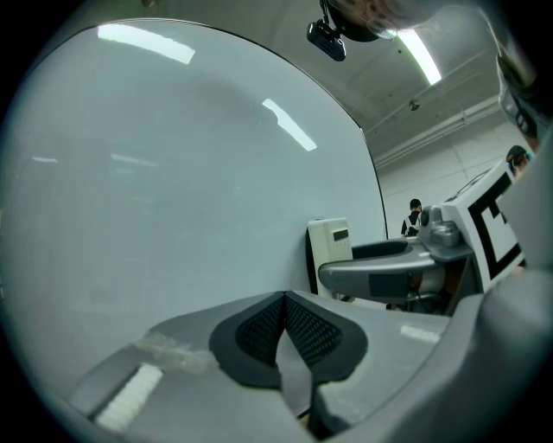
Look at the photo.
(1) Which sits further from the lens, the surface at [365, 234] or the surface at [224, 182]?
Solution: the surface at [365, 234]
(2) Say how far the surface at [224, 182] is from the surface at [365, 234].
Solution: roughly 0.318 metres
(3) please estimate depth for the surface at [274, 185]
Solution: roughly 0.149 metres
